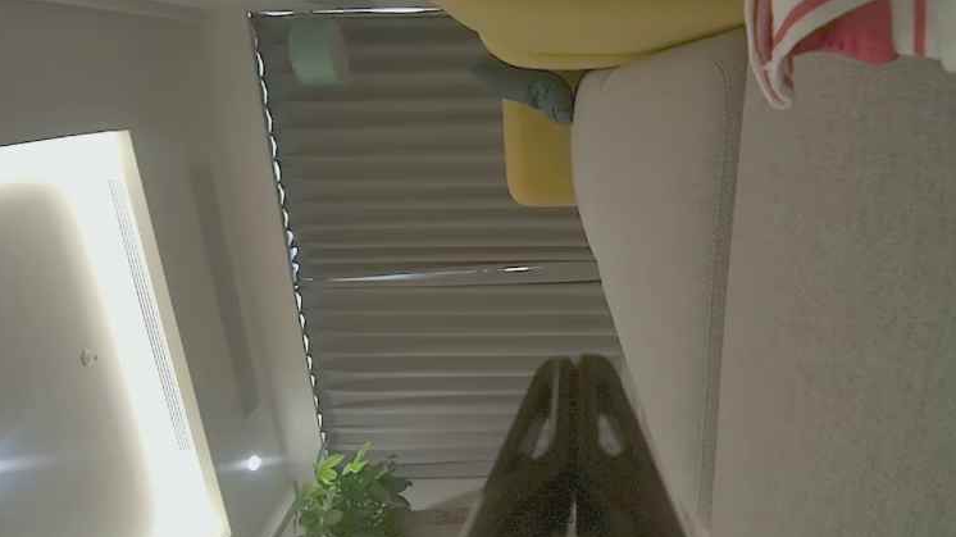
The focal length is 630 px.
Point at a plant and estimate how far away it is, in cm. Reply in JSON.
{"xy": [355, 508], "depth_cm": 353.7}
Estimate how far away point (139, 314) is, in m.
3.097
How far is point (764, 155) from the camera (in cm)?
33.3
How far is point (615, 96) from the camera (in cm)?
123.7
